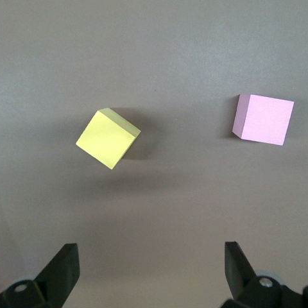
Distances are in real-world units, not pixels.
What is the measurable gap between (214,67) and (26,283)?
1.157ft

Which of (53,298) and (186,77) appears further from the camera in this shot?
(186,77)

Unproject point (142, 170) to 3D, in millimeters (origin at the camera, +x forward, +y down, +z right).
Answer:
(420, 28, -19)

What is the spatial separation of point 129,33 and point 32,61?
0.16 metres

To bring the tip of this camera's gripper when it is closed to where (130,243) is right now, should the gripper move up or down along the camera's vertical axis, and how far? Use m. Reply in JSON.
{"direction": "down", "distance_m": 0.103}

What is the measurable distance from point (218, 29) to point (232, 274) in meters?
0.34

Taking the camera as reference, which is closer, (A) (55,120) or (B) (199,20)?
(B) (199,20)

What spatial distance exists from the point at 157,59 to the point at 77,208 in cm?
28.8

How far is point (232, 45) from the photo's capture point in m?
0.36

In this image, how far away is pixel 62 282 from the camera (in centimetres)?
12.8

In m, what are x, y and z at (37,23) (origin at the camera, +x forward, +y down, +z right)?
(0.380, -0.195, -0.174)

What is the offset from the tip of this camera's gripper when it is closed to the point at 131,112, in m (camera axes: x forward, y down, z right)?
(0.235, -0.126, -0.034)

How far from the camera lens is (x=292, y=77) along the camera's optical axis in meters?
0.36

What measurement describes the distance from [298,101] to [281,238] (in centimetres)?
23.8

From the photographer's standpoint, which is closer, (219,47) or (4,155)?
(219,47)

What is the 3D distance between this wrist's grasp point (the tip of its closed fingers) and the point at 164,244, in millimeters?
306

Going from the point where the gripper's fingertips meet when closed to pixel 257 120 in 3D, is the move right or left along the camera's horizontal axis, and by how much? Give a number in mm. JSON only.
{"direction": "right", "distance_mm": 138}

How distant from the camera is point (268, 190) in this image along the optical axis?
16.05 inches

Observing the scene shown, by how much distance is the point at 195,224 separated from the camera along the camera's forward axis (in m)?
0.43

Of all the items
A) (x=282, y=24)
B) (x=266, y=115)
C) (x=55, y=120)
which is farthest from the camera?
(x=55, y=120)

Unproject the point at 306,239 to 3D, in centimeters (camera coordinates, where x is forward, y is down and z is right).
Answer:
(42.2, 15.1, 27.0)

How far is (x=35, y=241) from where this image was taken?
0.47 m

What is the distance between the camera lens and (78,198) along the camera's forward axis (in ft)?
1.46

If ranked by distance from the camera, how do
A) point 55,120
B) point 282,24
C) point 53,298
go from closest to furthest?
1. point 53,298
2. point 282,24
3. point 55,120

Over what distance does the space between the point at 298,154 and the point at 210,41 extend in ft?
0.74

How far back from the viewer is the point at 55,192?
0.45 metres

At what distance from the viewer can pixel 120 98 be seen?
1.296ft
